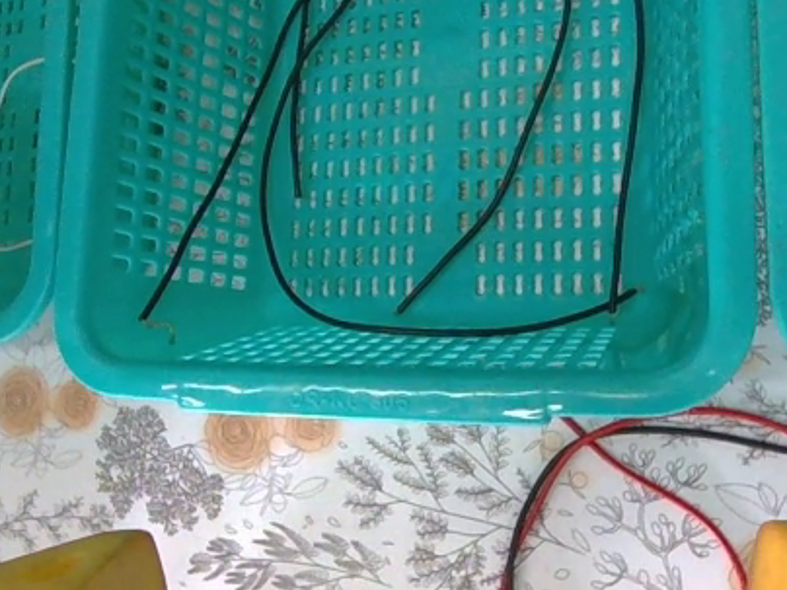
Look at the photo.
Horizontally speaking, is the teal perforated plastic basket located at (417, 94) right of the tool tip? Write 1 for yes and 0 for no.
0
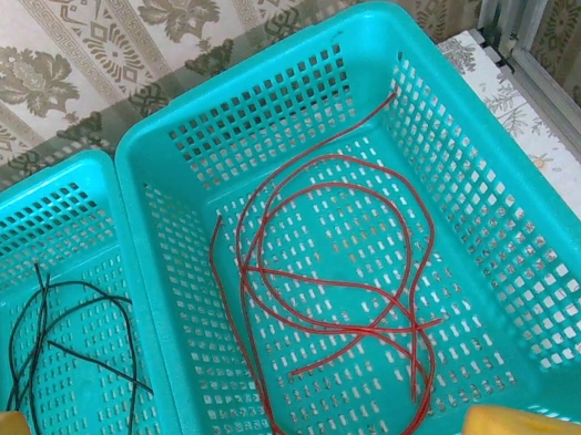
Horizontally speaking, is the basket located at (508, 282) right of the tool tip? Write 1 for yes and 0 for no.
1
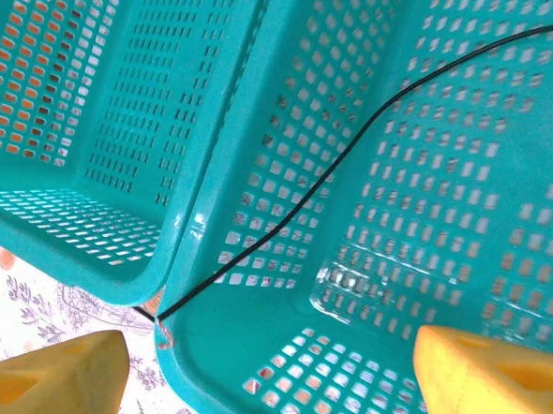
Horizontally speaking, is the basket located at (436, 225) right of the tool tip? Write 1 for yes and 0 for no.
1
